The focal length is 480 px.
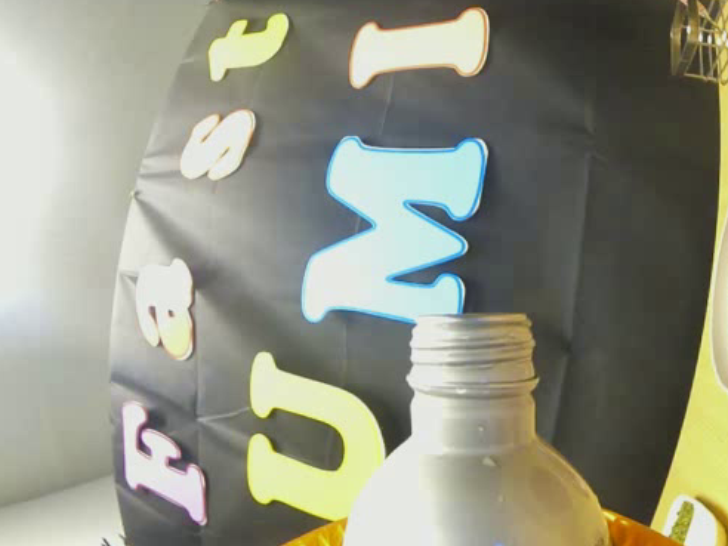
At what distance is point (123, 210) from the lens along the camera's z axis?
1.18m

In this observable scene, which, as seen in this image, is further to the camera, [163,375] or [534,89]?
[163,375]

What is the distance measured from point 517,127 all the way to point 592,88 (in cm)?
13.9

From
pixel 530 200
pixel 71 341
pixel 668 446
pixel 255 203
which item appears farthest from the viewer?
pixel 71 341

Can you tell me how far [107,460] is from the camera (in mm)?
1267

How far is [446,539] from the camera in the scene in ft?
0.26

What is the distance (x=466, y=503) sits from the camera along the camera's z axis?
8.4 centimetres

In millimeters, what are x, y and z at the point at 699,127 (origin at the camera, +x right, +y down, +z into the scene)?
(452, -254, 538)

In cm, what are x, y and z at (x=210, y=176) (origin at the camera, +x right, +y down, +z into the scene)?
(-33.6, -23.7, 99.6)

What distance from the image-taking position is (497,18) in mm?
723

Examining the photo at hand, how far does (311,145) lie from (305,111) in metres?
0.09

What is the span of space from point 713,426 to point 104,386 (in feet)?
4.62

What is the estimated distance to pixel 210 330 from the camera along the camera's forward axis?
929 mm

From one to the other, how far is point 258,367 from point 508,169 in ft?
1.87

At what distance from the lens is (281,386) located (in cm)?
82.0

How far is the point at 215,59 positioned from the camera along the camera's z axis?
1.09 m

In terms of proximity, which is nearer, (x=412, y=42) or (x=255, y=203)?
(x=412, y=42)

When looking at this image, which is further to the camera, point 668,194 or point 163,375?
point 163,375

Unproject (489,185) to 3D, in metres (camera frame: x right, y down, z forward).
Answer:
(0.177, -0.149, 0.683)

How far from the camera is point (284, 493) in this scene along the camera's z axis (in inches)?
31.51

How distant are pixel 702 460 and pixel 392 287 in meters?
0.52

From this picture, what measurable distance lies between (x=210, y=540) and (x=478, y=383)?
1107 millimetres

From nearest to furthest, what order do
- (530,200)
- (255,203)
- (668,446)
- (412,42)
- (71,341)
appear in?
(668,446)
(530,200)
(412,42)
(255,203)
(71,341)
